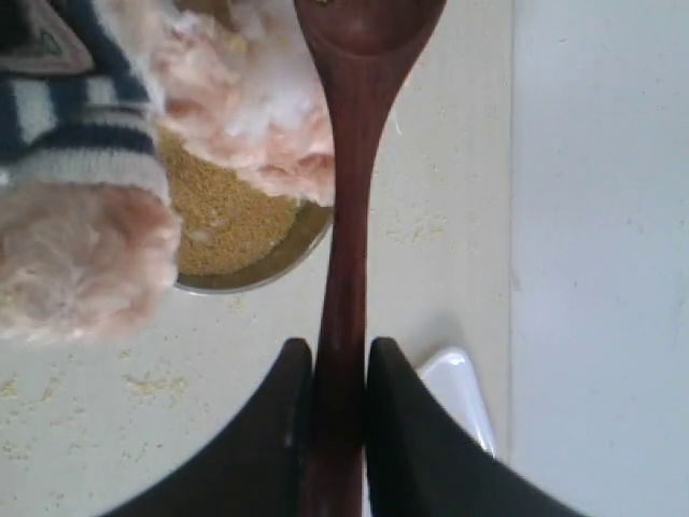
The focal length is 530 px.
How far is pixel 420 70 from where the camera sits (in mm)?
403

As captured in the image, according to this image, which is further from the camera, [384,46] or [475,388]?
[475,388]

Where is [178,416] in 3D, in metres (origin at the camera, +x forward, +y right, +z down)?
(0.336, -0.104, 0.114)

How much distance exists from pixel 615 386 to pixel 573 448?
0.095 m

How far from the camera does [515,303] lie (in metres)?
0.520

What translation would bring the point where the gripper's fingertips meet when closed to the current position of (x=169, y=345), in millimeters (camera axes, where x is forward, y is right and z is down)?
(205, -105, 35)

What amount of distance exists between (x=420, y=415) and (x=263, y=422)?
0.025 m

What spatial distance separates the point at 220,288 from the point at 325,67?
6.89 inches

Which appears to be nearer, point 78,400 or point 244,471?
point 244,471

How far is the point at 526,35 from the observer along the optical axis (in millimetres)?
443

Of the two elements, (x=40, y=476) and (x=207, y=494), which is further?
(x=40, y=476)

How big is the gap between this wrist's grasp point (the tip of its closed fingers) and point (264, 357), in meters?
0.257

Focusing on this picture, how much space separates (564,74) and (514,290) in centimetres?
20.2

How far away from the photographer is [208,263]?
28.2 cm

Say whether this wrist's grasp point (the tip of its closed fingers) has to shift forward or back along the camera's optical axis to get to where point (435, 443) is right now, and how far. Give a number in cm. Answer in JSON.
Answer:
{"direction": "back", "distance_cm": 4.3}

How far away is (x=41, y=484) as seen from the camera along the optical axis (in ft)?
0.971

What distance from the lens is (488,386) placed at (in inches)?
20.36

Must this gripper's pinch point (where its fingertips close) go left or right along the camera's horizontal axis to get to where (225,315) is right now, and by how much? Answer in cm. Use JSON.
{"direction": "left", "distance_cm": 7.5}

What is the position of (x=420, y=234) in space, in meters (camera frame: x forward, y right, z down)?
(0.431, 0.063, 0.000)

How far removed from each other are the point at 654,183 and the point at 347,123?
345mm

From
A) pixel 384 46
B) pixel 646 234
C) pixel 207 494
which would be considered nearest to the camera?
pixel 207 494

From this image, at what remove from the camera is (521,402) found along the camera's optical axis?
0.553 meters

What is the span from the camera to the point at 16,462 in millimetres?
287

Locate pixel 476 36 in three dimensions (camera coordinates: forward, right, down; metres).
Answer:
(0.430, 0.107, -0.160)

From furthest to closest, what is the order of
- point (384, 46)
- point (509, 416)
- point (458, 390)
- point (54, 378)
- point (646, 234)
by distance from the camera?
1. point (509, 416)
2. point (458, 390)
3. point (646, 234)
4. point (54, 378)
5. point (384, 46)

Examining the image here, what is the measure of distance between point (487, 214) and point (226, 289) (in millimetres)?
279

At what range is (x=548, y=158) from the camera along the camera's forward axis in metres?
0.454
